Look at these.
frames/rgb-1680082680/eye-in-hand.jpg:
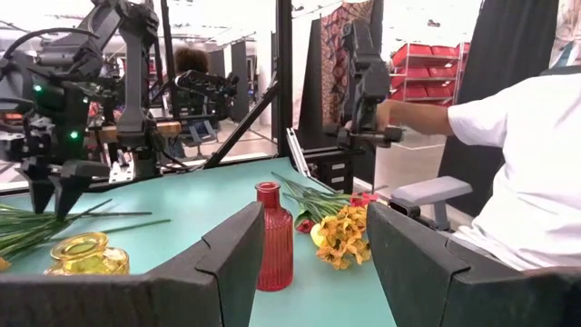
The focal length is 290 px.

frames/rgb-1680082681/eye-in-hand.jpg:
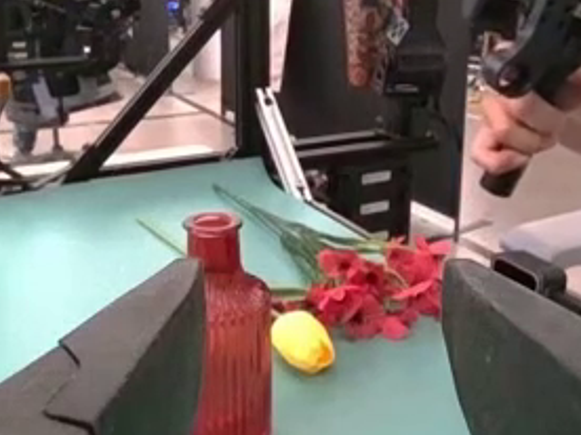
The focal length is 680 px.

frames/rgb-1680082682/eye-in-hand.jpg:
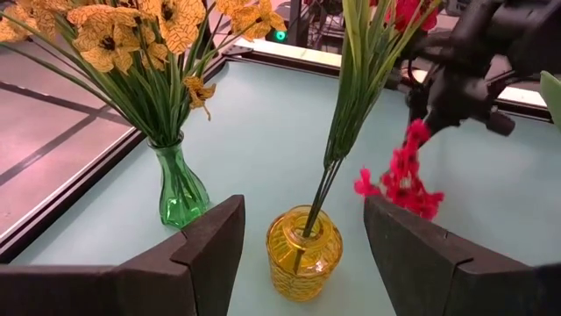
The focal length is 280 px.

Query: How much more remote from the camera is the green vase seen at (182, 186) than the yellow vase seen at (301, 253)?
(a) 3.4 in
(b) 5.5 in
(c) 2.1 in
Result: a
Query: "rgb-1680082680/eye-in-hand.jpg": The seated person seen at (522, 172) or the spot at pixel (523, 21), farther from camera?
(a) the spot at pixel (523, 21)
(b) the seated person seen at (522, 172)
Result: a
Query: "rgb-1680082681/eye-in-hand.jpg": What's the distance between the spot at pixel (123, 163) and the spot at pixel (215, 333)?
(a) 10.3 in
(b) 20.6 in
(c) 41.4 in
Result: b
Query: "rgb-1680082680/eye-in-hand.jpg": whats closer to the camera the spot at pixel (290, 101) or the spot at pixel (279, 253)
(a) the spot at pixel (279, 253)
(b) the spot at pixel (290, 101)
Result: a
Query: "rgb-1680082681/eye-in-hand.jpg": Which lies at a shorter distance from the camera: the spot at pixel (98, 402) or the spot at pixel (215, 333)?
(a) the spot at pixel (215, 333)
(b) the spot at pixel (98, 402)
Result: b
